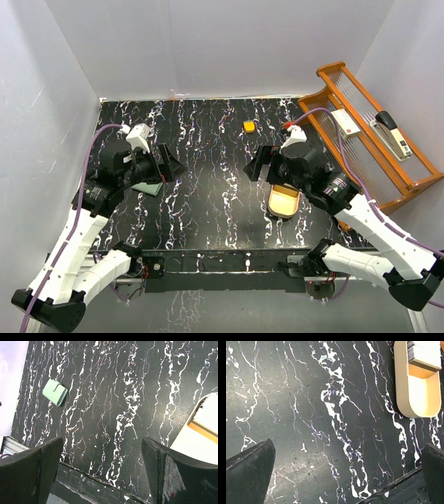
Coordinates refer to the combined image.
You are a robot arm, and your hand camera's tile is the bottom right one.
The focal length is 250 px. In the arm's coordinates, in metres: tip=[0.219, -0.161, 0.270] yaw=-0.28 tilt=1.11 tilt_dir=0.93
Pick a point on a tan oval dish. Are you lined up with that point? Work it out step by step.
Tan oval dish: at (420, 395)
Going straight down, the gripper lands at: (247, 443)
Gap right in the image ≈ 0.358 m
Gap up in the image ≈ 0.106 m
Image right, in the arm's axes = (cos(yaw), sin(yaw)) = (cos(-0.28), sin(-0.28)) = (0.961, -0.276)
Image up, in the arm's axes = (-sin(yaw), cos(yaw)) = (0.276, 0.961)
Move = gap right × image right + gap up × image up = 0.358 × (0.961, -0.276) + 0.106 × (0.276, 0.961) = (0.373, 0.003) m
Goal = tip + move = (0.219, -0.161) + (0.373, 0.003) = (0.592, -0.158) m
Distance to move = √(0.373² + 0.003²) = 0.373 m
Lined up (within 0.02 m)? 0.373 ≥ 0.02, so no
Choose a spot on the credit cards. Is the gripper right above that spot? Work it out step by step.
Credit cards: at (424, 352)
Going straight down, the gripper lands at: (247, 443)
Gap right in the image ≈ 0.321 m
Gap up in the image ≈ 0.186 m
Image right, in the arm's axes = (cos(yaw), sin(yaw)) = (cos(-0.28), sin(-0.28)) = (0.961, -0.276)
Image up, in the arm's axes = (-sin(yaw), cos(yaw)) = (0.276, 0.961)
Move = gap right × image right + gap up × image up = 0.321 × (0.961, -0.276) + 0.186 × (0.276, 0.961) = (0.360, 0.090) m
Goal = tip + move = (0.219, -0.161) + (0.360, 0.090) = (0.579, -0.071) m
Distance to move = √(0.360² + 0.090²) = 0.371 m
Lined up (within 0.02 m)? 0.371 ≥ 0.02, so no
